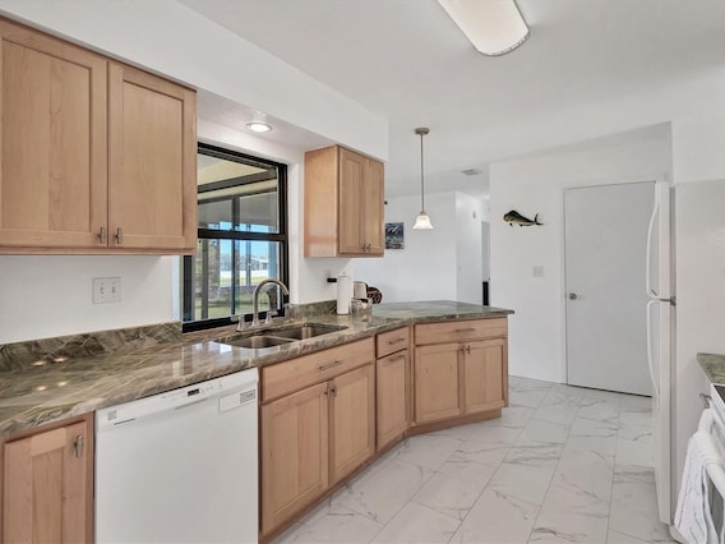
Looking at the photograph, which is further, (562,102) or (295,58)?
(562,102)

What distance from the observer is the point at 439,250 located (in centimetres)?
650

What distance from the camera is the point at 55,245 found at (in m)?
1.44

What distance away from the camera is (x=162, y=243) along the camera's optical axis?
5.81 feet

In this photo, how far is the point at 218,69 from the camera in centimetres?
197

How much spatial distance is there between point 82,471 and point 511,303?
4207 mm

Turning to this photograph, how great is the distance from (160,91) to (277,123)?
2.41ft

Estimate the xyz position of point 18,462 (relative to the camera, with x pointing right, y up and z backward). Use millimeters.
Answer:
(-919, -510, -1074)

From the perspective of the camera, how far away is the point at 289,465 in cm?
189

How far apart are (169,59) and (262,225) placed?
126cm

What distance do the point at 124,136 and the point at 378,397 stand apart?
195 cm

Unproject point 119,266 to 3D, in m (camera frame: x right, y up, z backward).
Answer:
(-1.14, 0.03, -1.89)

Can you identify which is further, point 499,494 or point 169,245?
point 499,494

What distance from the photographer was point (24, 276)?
5.25ft

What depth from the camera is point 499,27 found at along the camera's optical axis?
1964 millimetres

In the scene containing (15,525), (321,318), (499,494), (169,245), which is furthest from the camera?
(321,318)

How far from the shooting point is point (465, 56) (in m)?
2.28

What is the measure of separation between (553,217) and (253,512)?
12.9ft

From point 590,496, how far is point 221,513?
6.41 feet

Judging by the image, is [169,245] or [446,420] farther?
[446,420]

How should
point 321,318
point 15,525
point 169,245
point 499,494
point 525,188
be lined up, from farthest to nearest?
1. point 525,188
2. point 321,318
3. point 499,494
4. point 169,245
5. point 15,525

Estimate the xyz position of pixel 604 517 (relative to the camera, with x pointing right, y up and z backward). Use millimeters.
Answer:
(1222, -1241, -2061)

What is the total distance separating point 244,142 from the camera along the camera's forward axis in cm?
256
